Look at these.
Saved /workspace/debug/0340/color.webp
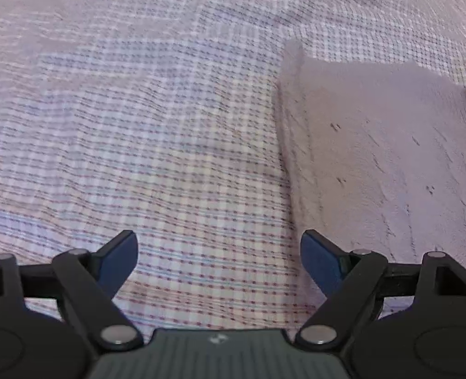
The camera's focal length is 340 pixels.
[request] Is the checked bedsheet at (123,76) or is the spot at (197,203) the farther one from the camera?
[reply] The checked bedsheet at (123,76) is the farther one.
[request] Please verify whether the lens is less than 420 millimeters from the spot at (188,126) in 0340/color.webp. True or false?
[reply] True
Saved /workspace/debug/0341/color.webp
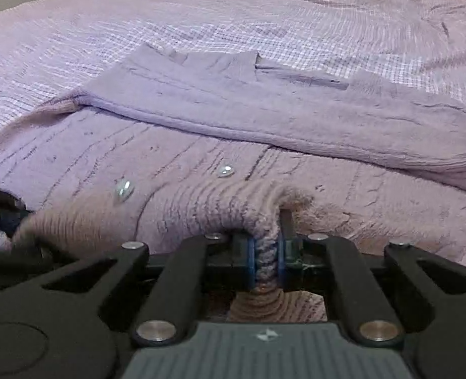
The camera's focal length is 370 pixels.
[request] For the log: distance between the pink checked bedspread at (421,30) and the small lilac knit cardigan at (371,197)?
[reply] Best guess: 695 millimeters.
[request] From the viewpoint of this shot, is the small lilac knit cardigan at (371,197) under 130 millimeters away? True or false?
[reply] False
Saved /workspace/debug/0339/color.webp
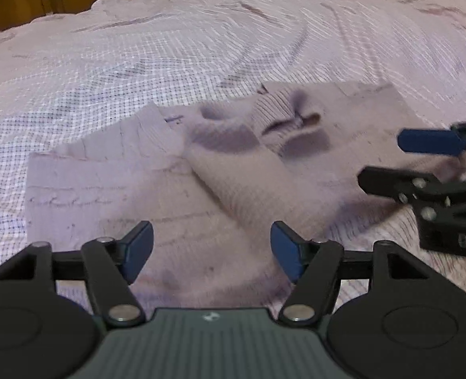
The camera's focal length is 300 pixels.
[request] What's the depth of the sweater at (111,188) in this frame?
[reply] 263 millimeters from the camera.
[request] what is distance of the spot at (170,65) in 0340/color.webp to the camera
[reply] Approximately 294 millimeters.
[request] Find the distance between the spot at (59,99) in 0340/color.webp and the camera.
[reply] It's roughly 263 millimeters from the lens.
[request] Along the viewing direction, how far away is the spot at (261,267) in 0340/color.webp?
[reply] 211 millimeters, roughly.
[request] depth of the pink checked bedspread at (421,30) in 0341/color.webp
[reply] The camera is 748 millimeters from the pink checked bedspread at (421,30) in 0341/color.webp.
